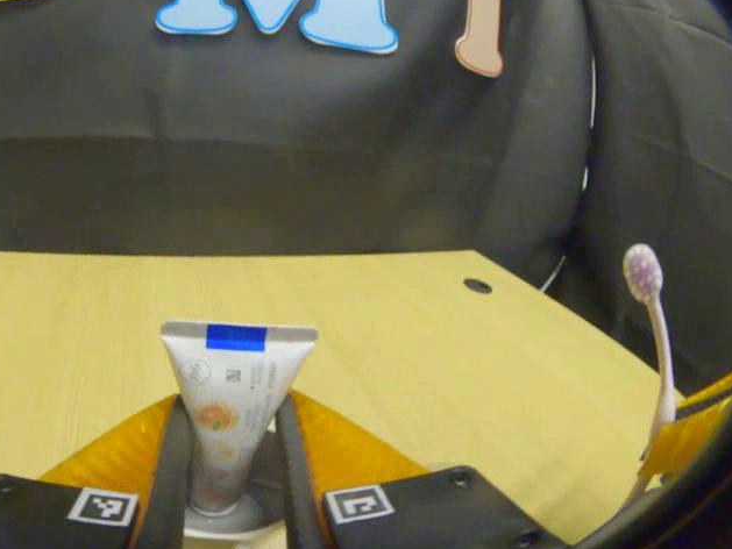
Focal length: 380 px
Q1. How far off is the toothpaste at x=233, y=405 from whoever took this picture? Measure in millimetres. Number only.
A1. 109

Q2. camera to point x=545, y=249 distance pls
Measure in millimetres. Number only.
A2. 843

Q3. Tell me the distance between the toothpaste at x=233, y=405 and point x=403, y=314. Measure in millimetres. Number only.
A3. 402

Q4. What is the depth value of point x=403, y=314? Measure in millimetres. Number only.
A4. 500

